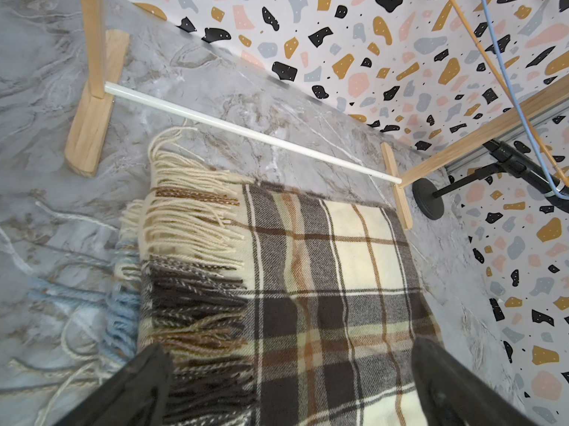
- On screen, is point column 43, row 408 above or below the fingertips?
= below
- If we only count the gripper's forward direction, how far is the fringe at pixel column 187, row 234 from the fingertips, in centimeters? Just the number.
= 15.9
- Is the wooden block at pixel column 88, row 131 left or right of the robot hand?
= left
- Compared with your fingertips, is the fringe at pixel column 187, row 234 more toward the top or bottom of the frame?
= top
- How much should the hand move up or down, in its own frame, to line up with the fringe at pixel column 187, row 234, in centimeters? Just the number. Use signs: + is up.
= -4.9
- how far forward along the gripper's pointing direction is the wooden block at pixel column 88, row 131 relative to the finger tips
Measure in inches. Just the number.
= 9.0
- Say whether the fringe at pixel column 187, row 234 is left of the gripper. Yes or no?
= yes
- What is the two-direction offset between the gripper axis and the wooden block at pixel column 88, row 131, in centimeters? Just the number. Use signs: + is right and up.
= (-22.9, 3.7)
